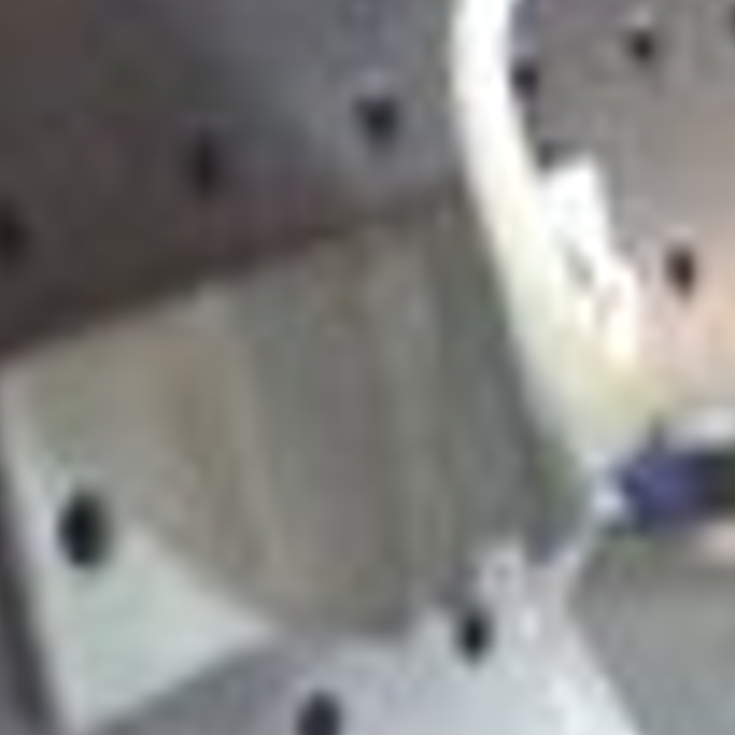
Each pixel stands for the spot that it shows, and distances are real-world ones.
How distant is point (713,473) from point (346,671)? Round it.
0.05 metres
What distance is there between point (727,657) and point (332,148)? Round it.
0.07 metres
How far is point (332,148) from where the picture was taken? Round it.
0.18 metres
Depth of point (318,628) from the viewer? Round it.
0.16 metres
What is the distance between the camera and point (35,303)? Round it.
0.15 metres
